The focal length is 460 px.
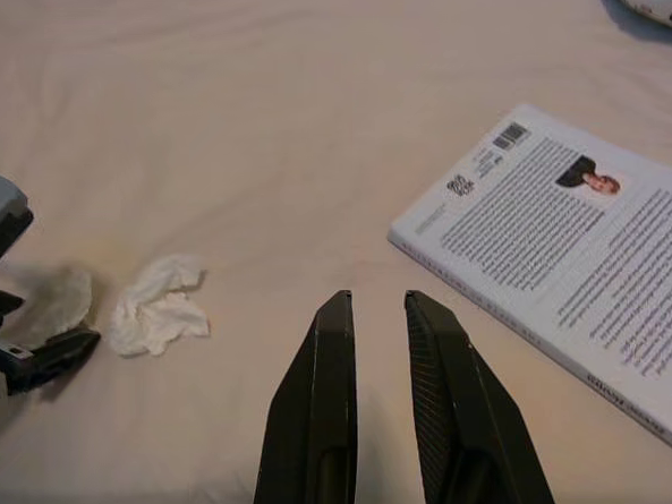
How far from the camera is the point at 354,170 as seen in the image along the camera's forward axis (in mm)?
351

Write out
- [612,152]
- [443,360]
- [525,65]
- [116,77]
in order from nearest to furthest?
[443,360] < [612,152] < [525,65] < [116,77]

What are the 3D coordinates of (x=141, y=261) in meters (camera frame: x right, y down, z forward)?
(-0.138, 0.006, 0.324)

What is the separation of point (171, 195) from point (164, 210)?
0.050 feet

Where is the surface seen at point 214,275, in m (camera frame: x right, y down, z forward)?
(-0.081, 0.016, 0.308)

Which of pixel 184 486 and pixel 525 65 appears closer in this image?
pixel 184 486

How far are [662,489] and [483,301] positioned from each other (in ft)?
0.37

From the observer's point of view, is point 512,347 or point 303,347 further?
point 512,347

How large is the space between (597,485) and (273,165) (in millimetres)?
289

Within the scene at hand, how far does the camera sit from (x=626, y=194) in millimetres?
277

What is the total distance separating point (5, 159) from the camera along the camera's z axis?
418mm

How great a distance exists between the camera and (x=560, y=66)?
1.296ft

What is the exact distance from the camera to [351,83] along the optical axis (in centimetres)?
41.8

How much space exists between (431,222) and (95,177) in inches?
11.11

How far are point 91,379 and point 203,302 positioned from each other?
0.08 meters

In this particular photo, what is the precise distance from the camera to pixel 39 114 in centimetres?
45.6

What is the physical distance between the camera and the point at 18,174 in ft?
1.32

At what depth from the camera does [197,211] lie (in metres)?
0.35

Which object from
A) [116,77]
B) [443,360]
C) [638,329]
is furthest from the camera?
[116,77]

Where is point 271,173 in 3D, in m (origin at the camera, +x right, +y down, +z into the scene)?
(-0.051, -0.061, 0.362)

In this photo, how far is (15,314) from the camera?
1.011ft

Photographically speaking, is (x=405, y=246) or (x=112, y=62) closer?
(x=405, y=246)

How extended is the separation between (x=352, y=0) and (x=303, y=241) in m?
0.34
